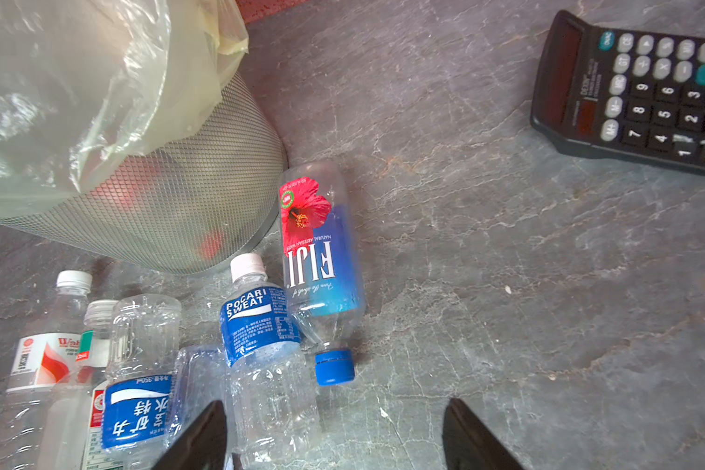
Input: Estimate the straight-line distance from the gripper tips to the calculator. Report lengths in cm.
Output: 34.0 cm
